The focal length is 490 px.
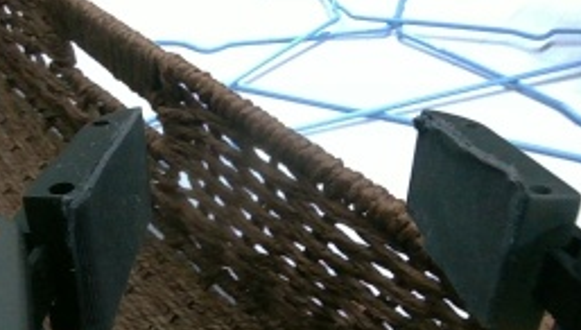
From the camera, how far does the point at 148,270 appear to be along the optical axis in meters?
0.239

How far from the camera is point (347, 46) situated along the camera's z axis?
0.389 meters

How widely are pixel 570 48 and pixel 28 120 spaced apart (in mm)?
411

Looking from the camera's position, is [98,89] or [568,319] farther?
[98,89]

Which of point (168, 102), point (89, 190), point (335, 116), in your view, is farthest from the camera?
point (335, 116)

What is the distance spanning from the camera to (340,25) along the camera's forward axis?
0.407 m

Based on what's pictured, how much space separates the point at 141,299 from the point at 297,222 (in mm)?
104

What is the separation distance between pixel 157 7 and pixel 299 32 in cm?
11.9

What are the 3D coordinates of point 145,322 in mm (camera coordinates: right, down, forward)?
(-68, 74, 222)

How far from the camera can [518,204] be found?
0.264ft

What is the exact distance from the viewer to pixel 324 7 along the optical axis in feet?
1.389

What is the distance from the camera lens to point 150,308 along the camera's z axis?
0.742 ft

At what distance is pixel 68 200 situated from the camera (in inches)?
2.84

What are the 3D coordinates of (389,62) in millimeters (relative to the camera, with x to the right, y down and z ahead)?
(73, -77, 380)

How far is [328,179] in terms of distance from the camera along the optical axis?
149 mm

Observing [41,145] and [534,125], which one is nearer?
[41,145]

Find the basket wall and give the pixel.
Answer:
(265,145)

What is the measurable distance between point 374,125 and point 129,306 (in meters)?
0.194
